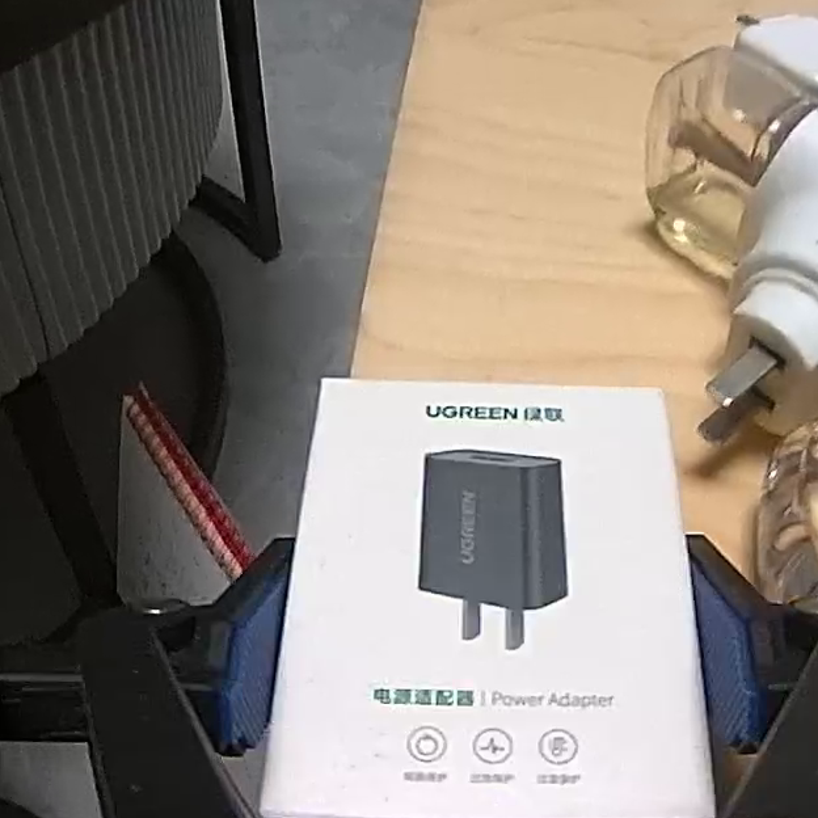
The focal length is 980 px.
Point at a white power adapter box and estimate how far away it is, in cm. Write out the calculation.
Position in the image: (489, 595)
Edges: (287, 601), (692, 613)
Apparent size = √((692 - 287)² + (613 - 601)²) = 405 px
Actual size ≈ 5.3 cm
Distance from the camera = focal length × actual size / apparent size = 980 × 5.3 / 405 = 12.8 cm
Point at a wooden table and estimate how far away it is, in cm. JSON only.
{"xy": [535, 71], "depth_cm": 34.7}
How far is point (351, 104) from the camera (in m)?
1.04
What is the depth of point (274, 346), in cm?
75.4
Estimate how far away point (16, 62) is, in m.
0.29
